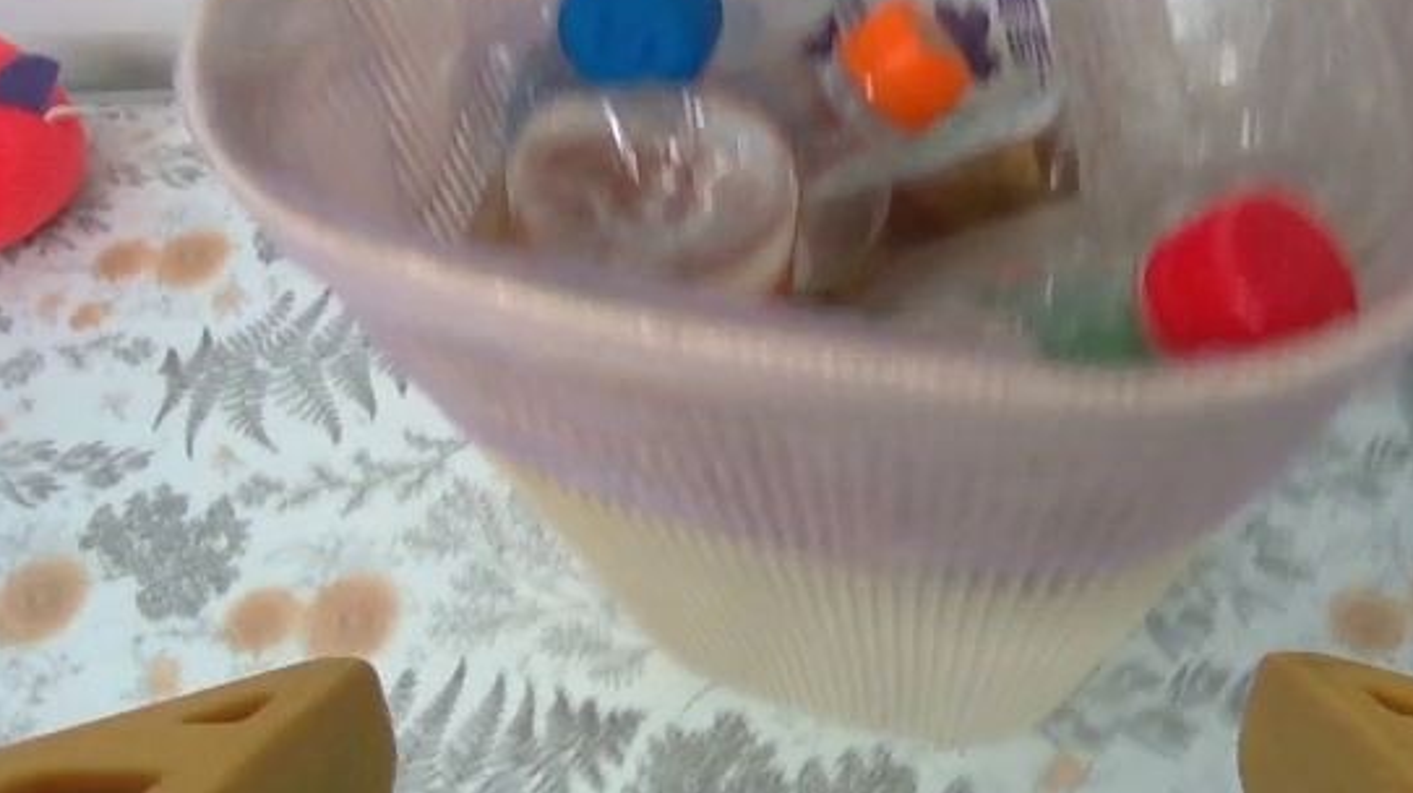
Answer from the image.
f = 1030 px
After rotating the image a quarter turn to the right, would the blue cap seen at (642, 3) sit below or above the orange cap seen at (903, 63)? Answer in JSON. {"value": "above"}
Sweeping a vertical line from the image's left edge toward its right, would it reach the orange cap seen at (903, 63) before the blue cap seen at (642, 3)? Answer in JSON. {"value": "no"}
